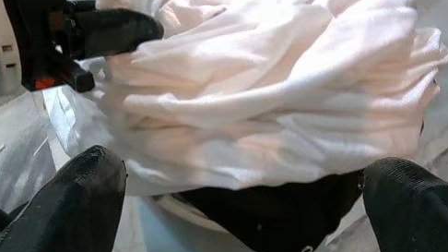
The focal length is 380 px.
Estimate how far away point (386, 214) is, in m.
0.091
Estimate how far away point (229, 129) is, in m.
0.238
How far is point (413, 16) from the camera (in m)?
0.242
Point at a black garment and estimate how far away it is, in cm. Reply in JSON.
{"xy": [267, 228], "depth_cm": 34.2}
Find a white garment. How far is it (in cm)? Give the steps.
Position in the image: (289, 71)
Edges: (91, 70), (436, 70)
Size in pixels = 436 - 91 = 345 px
Physical size ≈ 22.7 cm
Distance from the camera = focal length × physical size / size in pixels = 380 × 22.7 / 345 = 25.0 cm
